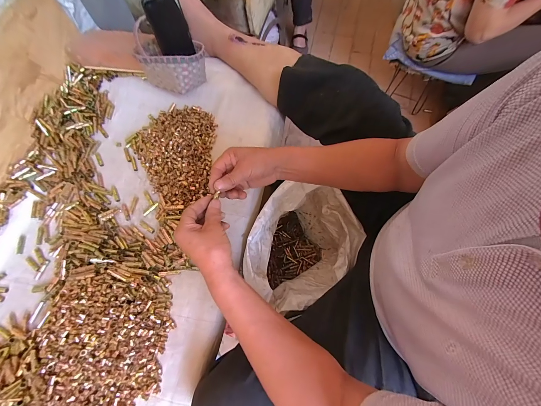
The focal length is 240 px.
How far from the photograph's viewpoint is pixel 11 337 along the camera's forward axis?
17.80 inches

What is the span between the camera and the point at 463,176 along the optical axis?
0.871 ft

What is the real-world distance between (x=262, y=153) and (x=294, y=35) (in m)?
1.25

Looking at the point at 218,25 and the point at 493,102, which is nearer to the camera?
the point at 493,102

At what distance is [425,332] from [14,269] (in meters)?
0.76

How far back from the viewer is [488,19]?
72.8cm

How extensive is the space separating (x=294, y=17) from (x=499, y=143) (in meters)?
1.49

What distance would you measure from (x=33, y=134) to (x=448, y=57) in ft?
4.49

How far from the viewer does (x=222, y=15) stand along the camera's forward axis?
2.676 ft

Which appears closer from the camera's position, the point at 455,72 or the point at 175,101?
the point at 175,101

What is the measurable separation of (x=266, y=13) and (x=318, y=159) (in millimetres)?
831

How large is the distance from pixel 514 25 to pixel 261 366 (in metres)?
1.21

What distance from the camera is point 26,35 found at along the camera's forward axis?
525 mm

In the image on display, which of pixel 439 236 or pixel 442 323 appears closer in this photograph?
pixel 442 323

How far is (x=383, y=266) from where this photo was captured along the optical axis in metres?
0.38

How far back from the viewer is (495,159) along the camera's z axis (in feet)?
0.76

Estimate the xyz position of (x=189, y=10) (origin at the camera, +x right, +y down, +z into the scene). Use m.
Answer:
(-0.209, -0.499, 0.610)

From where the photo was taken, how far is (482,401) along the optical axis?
0.595ft

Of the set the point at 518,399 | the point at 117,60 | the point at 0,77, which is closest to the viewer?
the point at 518,399

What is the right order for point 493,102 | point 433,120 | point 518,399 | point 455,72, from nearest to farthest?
1. point 518,399
2. point 493,102
3. point 455,72
4. point 433,120

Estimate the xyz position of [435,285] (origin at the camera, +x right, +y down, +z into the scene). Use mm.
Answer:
(182, 91, 259)

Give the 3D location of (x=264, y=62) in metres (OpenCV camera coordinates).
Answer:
(-0.014, -0.329, 0.552)

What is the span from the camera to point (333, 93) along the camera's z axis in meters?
0.47
